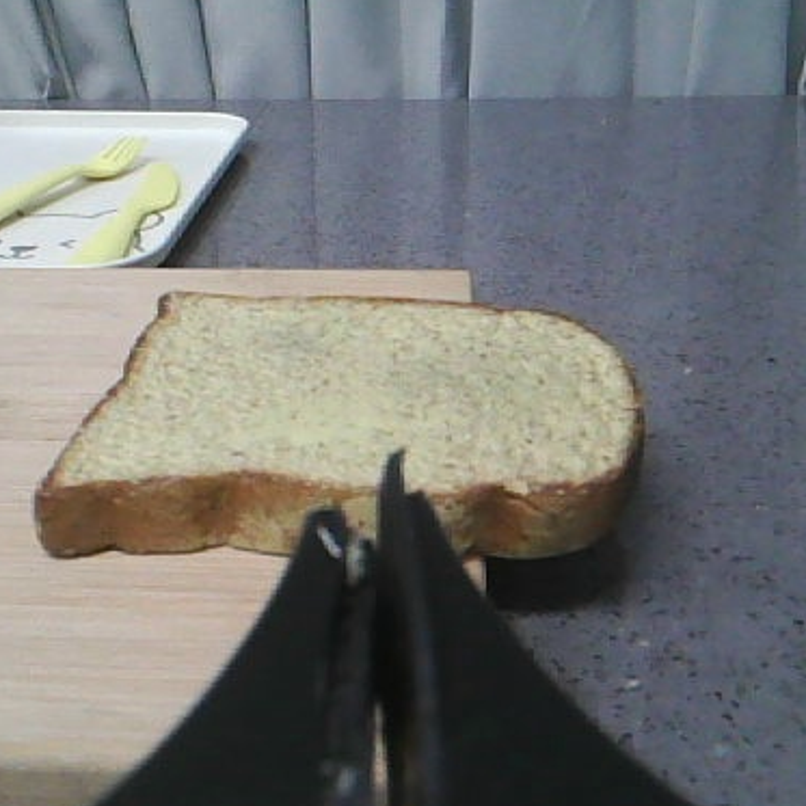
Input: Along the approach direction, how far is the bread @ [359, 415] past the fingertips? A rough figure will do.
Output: 14 centimeters from the fingertips.
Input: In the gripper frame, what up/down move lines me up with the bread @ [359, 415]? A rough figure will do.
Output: It's 5 centimeters down.
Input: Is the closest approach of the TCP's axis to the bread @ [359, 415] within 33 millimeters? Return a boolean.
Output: false
